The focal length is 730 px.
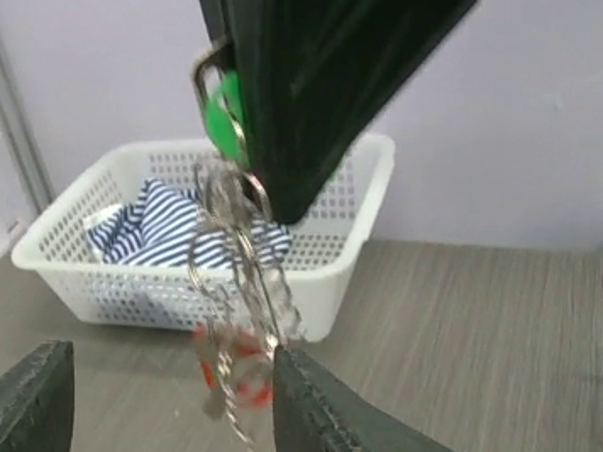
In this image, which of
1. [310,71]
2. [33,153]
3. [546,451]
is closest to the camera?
[310,71]

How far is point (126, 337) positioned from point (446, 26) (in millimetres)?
601

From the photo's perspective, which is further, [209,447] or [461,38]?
[461,38]

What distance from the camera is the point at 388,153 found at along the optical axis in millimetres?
766

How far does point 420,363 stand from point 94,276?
30.4 cm

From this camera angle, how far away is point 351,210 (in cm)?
82.0

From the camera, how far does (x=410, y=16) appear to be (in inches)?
7.43

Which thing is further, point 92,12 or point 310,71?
point 92,12

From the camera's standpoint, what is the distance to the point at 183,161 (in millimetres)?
866

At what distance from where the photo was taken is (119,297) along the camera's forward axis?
69.1cm

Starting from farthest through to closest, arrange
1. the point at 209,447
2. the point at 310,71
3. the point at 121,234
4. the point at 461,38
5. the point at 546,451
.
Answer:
the point at 121,234, the point at 461,38, the point at 209,447, the point at 546,451, the point at 310,71

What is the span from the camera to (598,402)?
58.9 centimetres

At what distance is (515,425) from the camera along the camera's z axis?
22.70 inches

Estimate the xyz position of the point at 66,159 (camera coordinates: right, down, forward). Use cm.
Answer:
(-32.0, -9.1, 97.0)

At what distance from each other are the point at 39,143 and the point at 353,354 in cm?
55.6

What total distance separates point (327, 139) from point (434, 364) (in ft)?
1.585

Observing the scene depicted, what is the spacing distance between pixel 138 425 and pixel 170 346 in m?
0.106

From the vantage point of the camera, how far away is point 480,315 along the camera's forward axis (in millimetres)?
694

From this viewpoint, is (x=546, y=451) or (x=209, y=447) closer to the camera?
(x=546, y=451)

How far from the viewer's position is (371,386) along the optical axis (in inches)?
24.75

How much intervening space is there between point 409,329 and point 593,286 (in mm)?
170

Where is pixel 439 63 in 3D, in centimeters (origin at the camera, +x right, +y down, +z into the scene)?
(12.8, -15.5, 74.4)

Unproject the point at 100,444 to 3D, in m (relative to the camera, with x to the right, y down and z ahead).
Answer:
(-0.173, 0.189, 0.604)
